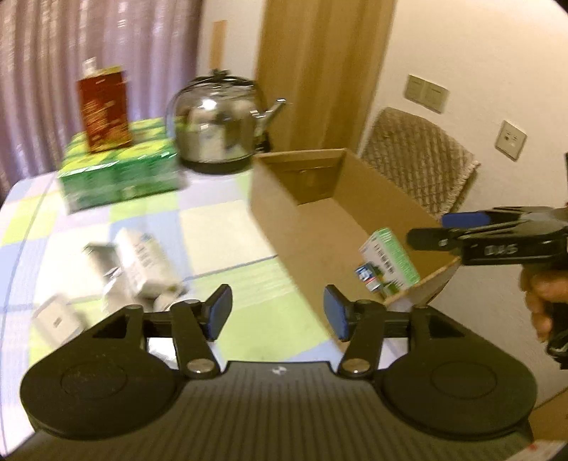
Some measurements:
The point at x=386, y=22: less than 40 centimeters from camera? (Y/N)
N
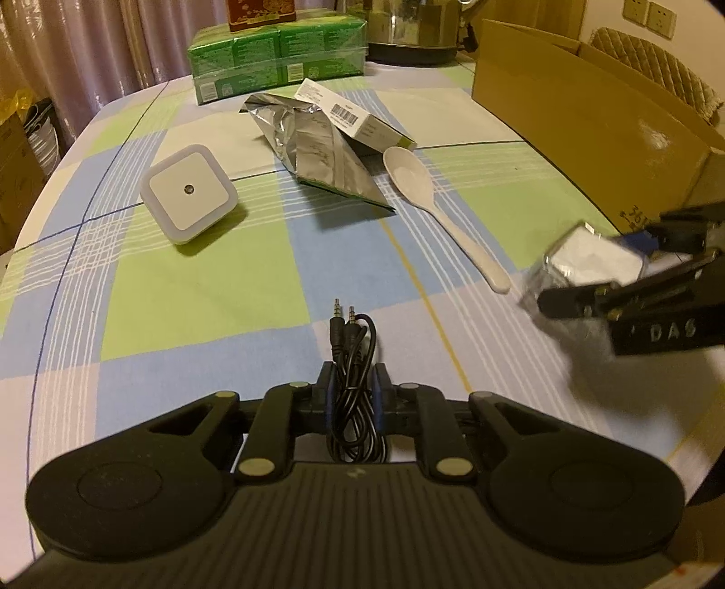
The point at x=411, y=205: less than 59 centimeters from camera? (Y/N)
Y
